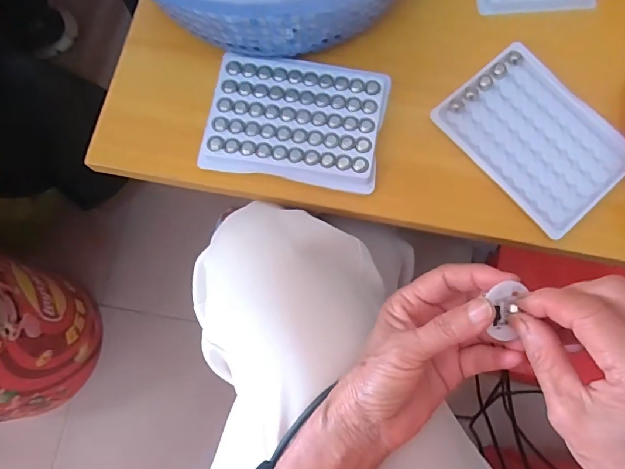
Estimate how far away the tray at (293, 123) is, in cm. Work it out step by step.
Edge pixels: (210, 108), (377, 135)
True size ≈ 12.3 cm
Apparent size = √((377 − 210)² + (135 − 108)²) = 169 px
Focal length ≈ 460 px
Depth = focal length × true size / apparent size = 460 × 12.3 / 169 = 33.5 cm
